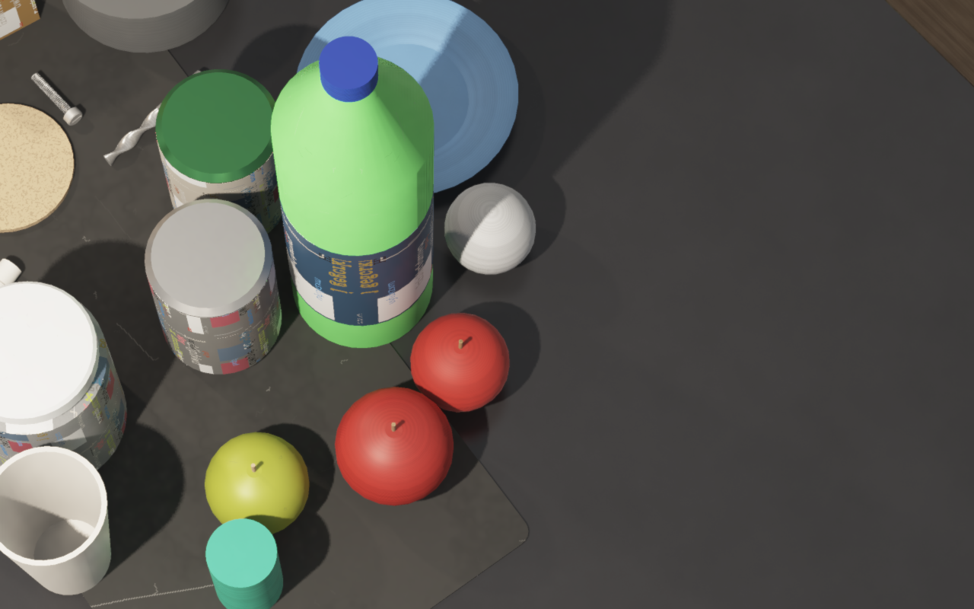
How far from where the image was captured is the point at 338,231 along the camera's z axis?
4.525 feet

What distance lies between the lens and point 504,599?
59.19 inches

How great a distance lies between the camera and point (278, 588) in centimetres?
148.5

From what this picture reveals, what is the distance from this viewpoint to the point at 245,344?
1.51m

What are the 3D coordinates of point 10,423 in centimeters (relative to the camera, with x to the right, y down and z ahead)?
(-26.8, 6.7, 141.2)

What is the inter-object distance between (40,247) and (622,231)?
1.199ft

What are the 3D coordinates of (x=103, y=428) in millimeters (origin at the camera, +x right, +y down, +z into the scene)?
(-225, 73, 1474)

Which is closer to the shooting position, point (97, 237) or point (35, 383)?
point (35, 383)

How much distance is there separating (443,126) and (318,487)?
0.25 metres

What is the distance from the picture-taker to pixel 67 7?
1.62 m

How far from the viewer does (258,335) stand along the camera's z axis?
1508mm

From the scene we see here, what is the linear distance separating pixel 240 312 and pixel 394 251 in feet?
0.34

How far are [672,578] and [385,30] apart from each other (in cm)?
40.2

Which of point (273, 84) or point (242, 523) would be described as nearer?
point (242, 523)

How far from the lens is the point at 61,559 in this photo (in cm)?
139.3

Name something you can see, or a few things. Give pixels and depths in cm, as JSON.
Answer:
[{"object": "ball", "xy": [490, 228], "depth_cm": 152.8}, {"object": "cup", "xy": [55, 518], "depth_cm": 150.2}]

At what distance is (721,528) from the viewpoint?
152.2 cm

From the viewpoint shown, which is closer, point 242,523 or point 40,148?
point 242,523
